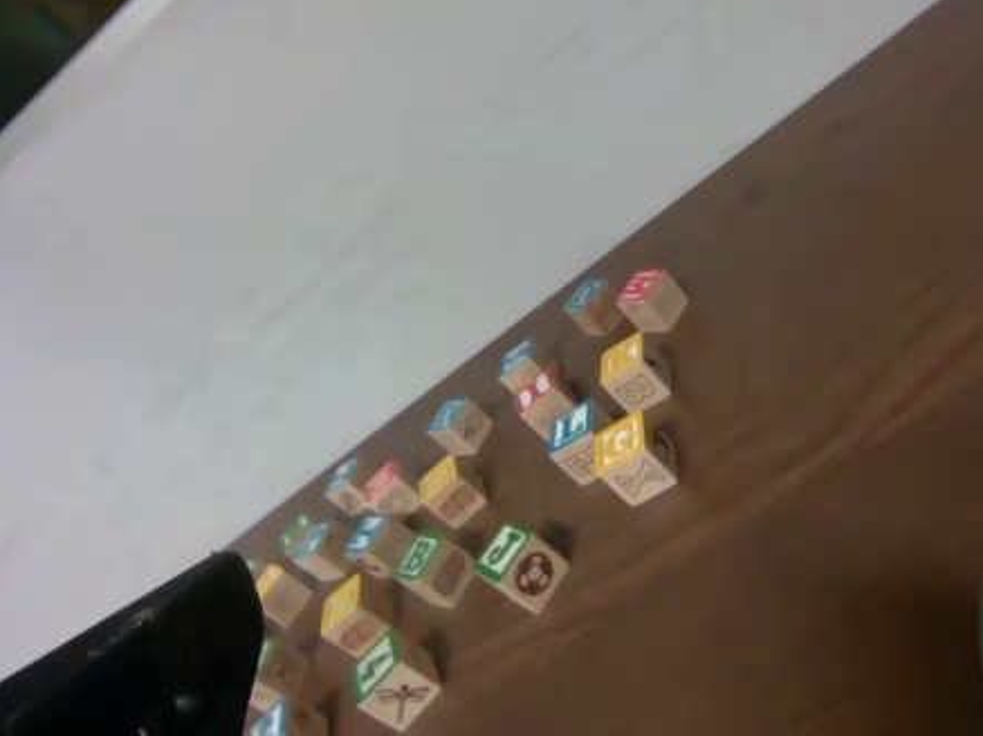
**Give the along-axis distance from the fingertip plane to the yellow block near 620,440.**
~23.6 cm

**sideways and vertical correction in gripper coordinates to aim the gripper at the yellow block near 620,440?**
0.8 cm to the right, then 13.0 cm down

